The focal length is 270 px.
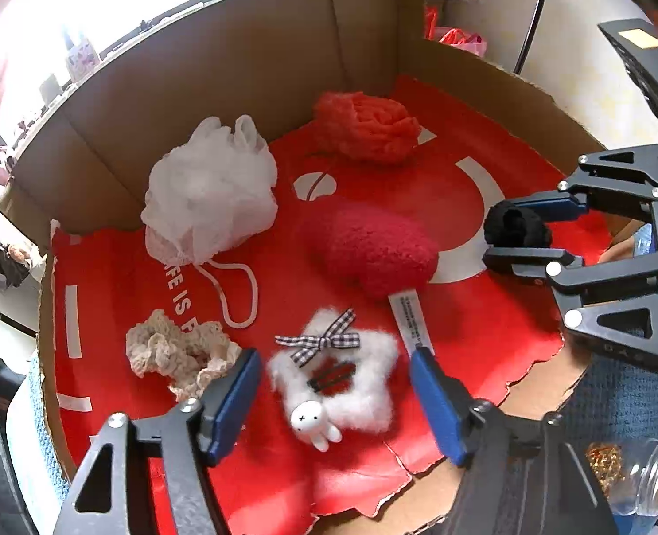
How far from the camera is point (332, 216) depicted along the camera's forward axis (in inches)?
5.05

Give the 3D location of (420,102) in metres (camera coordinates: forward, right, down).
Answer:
(0.217, 0.087, -0.162)

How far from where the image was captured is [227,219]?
132 mm

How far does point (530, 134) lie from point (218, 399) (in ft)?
0.808

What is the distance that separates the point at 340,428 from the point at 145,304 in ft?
0.490

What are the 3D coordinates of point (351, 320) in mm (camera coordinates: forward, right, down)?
(133, 11, 26)

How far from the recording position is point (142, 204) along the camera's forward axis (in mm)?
186

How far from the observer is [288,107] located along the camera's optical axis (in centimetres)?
20.1

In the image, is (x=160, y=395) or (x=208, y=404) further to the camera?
(x=160, y=395)

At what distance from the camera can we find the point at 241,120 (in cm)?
14.6

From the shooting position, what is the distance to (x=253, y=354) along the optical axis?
0.104 m

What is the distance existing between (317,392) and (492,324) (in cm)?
9.8

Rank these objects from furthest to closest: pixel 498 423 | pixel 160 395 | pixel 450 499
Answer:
pixel 160 395, pixel 450 499, pixel 498 423

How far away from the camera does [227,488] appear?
0.322 feet

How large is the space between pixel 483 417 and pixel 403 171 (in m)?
0.170

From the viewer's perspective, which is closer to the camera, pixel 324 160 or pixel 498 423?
pixel 498 423

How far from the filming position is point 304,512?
0.086 metres
